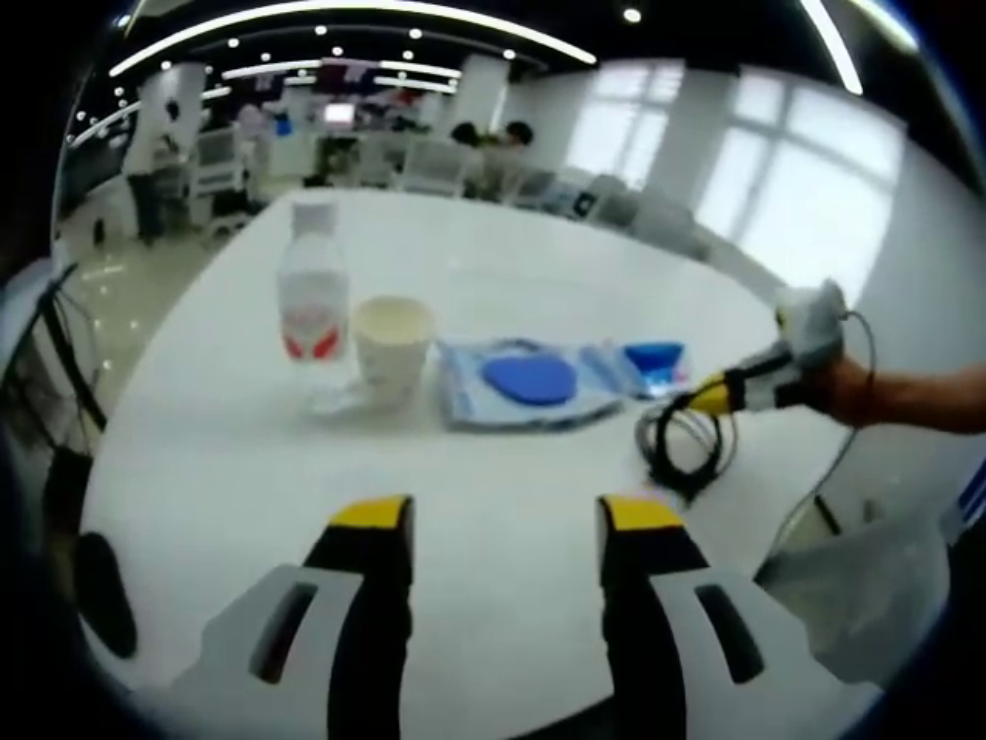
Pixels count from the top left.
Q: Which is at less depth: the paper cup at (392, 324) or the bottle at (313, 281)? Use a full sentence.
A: Comparing the paper cup at (392, 324) and the bottle at (313, 281), the smaller distance from the camera belongs to the bottle.
